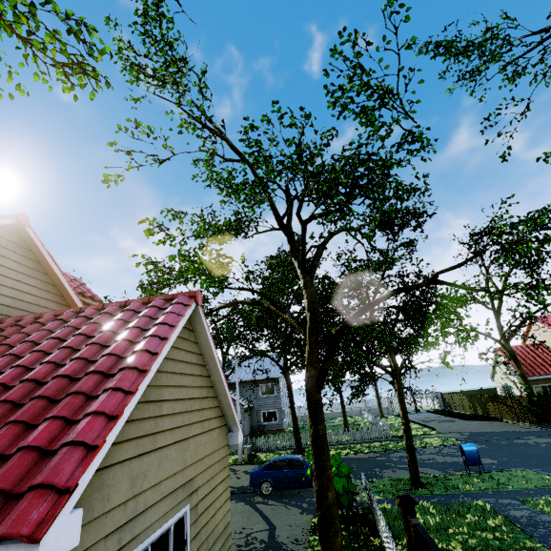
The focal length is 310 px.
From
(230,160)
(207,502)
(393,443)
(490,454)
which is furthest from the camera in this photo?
(393,443)

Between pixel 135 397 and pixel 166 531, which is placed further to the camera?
pixel 166 531

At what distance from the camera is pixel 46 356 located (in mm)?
5635

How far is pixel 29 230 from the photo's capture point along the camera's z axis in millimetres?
8796

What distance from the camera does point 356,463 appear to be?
18904 millimetres

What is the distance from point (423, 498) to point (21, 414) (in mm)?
14057

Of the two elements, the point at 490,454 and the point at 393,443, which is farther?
the point at 393,443

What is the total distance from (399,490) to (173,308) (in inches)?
529

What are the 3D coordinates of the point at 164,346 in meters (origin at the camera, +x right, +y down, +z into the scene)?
(-1.90, 1.22, 5.29)

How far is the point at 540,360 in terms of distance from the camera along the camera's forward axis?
103ft

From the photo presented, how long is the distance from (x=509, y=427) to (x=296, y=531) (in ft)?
79.0

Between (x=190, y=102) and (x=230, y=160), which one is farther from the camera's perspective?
(x=230, y=160)

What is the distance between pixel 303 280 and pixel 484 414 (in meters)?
35.5

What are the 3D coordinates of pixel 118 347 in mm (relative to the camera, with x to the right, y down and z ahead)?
(-2671, 1227, 5283)

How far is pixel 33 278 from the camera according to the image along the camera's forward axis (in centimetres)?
905

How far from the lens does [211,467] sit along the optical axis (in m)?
7.25

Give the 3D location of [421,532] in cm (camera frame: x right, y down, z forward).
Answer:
(194, 339, 401)

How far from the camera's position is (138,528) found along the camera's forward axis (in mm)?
4418

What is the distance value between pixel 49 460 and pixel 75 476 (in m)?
0.53

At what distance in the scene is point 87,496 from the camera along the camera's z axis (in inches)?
143

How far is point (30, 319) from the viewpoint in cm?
727

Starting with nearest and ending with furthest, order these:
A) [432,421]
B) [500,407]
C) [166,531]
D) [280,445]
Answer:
1. [166,531]
2. [280,445]
3. [500,407]
4. [432,421]

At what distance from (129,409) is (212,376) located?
400cm
